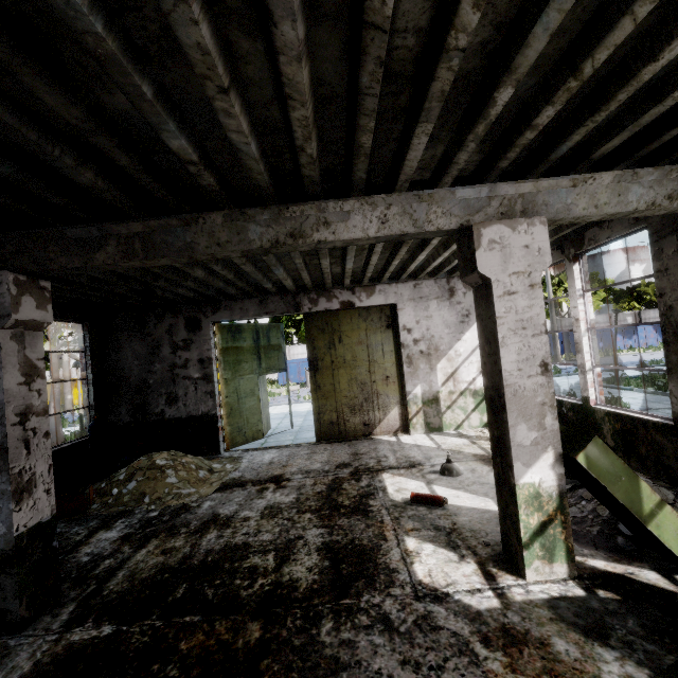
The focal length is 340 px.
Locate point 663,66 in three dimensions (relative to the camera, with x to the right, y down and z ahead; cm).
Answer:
(237, -199, 247)

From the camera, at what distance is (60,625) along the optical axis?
371cm

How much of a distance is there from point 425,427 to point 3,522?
28.8 ft

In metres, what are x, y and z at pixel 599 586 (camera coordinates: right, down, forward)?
(2.67, 2.54, 3.48)

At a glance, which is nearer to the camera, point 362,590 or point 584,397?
point 362,590

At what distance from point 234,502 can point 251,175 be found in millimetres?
5756

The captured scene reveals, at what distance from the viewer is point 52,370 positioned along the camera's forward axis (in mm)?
13227

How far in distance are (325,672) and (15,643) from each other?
333cm

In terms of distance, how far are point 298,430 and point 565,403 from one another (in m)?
8.34

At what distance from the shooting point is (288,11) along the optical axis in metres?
1.80

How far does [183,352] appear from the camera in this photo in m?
9.97

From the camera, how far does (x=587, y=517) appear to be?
4633 millimetres

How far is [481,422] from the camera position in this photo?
990 centimetres

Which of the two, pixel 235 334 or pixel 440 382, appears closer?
pixel 440 382

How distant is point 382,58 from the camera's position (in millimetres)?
2164

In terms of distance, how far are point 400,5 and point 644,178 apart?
11.6 ft

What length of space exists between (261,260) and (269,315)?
3.24 meters

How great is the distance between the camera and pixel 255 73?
2.38 m

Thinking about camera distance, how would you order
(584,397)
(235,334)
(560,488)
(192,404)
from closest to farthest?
(560,488), (584,397), (192,404), (235,334)

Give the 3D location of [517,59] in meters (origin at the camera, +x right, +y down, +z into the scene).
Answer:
(1.20, -1.88, 2.28)

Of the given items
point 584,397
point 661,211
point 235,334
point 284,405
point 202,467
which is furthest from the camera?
point 284,405

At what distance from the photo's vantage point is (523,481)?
12.1ft

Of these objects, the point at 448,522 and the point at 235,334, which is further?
the point at 235,334
